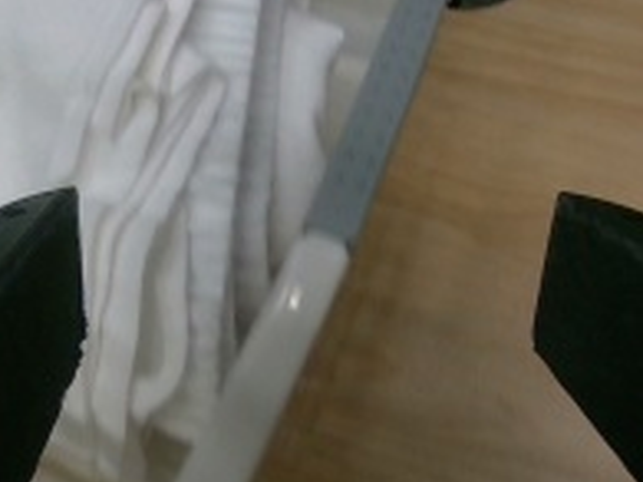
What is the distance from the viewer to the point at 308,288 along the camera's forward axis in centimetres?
13.5

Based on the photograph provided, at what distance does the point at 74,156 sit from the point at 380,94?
0.07m

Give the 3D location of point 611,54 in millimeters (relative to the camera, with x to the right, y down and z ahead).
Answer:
(102, -66, 264)

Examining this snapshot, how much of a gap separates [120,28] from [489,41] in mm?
153

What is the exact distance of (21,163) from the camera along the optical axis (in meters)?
0.16

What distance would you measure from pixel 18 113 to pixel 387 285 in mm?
118

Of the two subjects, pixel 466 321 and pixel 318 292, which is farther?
pixel 466 321

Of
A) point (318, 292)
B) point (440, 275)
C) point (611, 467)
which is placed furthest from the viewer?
point (440, 275)

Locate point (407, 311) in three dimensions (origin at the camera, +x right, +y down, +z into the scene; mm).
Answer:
(25, 21, 219)

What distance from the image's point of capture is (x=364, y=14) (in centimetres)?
26.9

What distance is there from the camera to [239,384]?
12.8cm

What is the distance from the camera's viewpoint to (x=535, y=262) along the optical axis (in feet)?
0.74

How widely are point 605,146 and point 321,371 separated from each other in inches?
4.75

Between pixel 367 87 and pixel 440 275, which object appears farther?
pixel 440 275

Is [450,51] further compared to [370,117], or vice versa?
[450,51]

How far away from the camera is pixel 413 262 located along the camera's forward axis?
22.6 centimetres

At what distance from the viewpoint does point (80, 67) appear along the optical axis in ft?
0.53

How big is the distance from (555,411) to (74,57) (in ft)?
0.51

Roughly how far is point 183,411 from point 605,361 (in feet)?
0.30

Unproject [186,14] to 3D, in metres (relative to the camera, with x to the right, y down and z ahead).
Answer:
(-0.032, -0.053, 0.163)

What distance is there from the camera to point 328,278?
0.447 ft

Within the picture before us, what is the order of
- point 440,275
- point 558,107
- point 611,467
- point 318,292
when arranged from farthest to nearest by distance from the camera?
1. point 558,107
2. point 440,275
3. point 611,467
4. point 318,292

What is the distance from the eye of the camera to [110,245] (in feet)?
0.48
